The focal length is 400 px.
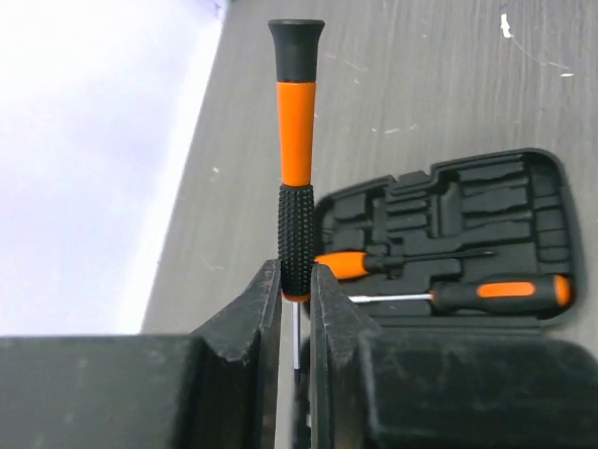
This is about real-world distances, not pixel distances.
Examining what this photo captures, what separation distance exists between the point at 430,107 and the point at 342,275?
0.205 meters

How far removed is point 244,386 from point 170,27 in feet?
2.773

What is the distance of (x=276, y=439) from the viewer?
1.408ft

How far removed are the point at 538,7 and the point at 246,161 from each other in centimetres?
41.1

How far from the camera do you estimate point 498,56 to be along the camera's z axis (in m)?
0.395

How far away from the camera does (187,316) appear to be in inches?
23.71

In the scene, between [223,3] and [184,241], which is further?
[223,3]

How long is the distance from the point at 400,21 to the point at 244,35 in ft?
1.169

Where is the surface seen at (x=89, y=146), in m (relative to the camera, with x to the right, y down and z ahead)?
(-0.345, -0.129, 0.648)

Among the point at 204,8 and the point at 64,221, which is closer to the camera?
the point at 64,221

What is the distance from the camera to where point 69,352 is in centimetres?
3.3

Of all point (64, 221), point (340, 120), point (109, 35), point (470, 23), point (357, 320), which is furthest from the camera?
point (109, 35)

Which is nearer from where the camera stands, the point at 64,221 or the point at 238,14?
the point at 64,221

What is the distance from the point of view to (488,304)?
30.3 centimetres

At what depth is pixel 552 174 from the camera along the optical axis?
311mm

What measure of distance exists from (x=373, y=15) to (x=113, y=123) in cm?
45.8

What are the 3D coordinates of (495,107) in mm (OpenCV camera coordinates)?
(190, -113, 380)

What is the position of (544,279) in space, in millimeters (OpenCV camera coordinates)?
(179, 40, 285)

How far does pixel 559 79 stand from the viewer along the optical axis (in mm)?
349

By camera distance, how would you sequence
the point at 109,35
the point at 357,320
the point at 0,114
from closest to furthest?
the point at 357,320 → the point at 0,114 → the point at 109,35

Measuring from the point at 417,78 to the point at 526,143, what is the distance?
155 millimetres

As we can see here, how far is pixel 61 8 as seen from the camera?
0.617 m

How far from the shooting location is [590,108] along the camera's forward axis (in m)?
0.326
